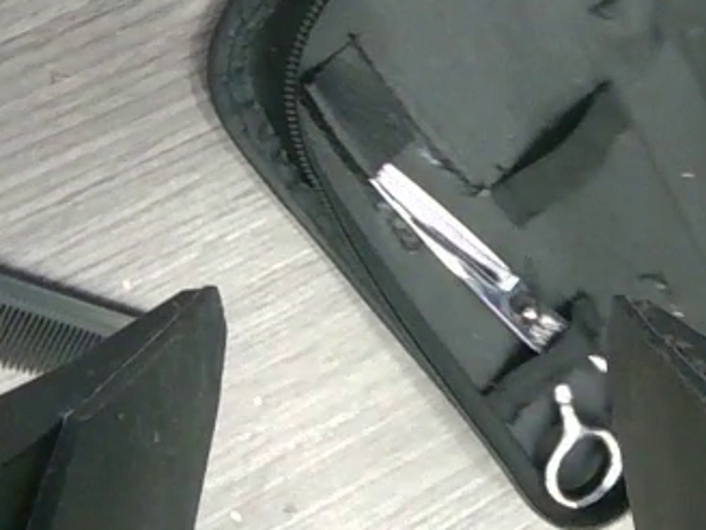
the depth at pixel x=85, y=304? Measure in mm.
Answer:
It's roughly 219 millimetres from the lens.
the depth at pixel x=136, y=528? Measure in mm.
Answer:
It's roughly 109 millimetres from the lens.
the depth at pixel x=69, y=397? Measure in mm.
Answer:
It's roughly 100 millimetres from the lens.
